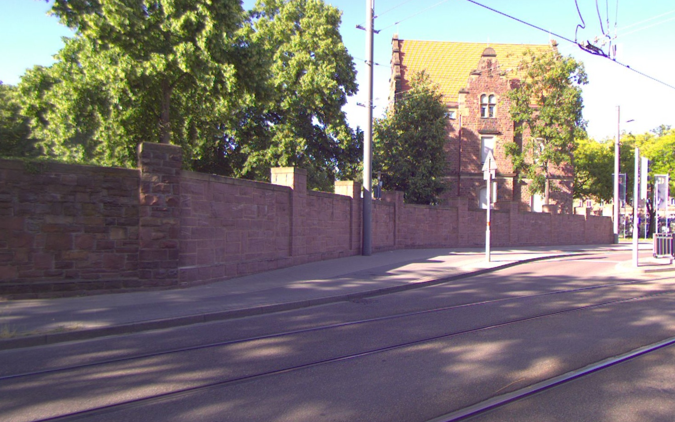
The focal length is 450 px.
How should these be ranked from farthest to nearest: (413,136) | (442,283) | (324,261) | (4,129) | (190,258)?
1. (4,129)
2. (413,136)
3. (324,261)
4. (442,283)
5. (190,258)

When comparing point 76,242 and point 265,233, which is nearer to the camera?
point 76,242

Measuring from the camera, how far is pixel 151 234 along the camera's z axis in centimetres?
913

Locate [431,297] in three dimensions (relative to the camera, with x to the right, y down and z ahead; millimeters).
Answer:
(1912, 1678, 9032)

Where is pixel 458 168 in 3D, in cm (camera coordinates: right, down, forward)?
(1162, -395, 4284)

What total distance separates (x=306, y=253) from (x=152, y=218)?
18.0 ft

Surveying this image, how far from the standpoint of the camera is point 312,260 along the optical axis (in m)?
13.5

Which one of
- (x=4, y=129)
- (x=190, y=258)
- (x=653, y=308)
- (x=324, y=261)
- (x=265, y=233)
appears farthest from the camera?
(x=4, y=129)

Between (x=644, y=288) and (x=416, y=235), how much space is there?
1243 cm

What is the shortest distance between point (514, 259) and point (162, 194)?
13348mm

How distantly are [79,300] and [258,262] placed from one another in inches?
173

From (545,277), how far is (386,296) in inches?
215

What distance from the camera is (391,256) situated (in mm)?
15730

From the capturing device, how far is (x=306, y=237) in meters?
14.0

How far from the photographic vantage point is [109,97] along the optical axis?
15.6 meters

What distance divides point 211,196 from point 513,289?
23.1 ft

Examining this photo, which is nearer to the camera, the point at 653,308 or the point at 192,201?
the point at 653,308

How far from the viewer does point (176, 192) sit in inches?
369

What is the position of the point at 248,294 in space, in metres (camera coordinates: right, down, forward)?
(-1.61, 1.47, 8.42)

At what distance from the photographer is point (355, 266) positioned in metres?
12.8

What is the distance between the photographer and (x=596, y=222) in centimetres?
3405

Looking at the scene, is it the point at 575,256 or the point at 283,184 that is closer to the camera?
the point at 283,184

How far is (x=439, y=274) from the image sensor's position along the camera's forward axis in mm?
11882
